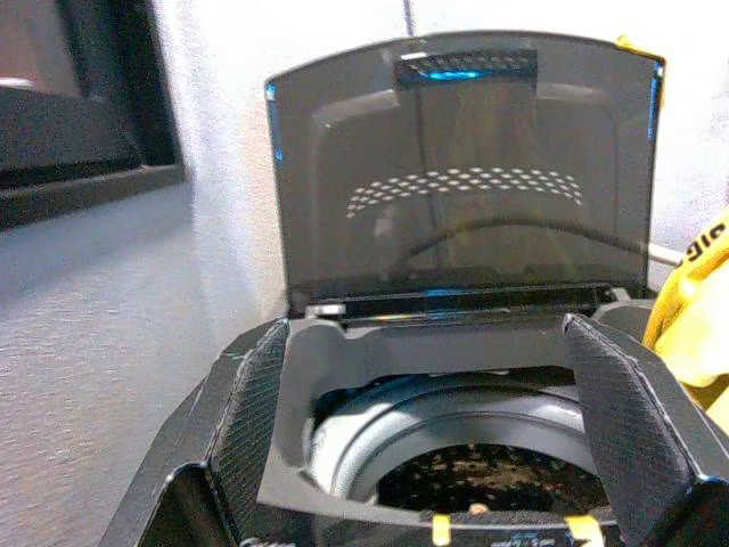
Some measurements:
farther of point (79, 101) and the drum seen at (478, 457) = drum seen at (478, 457)
camera depth of point (352, 498) (mm) = 496
measured depth of point (706, 512) (mm) = 66
deeper object, point (550, 479) vs point (522, 211) = point (550, 479)
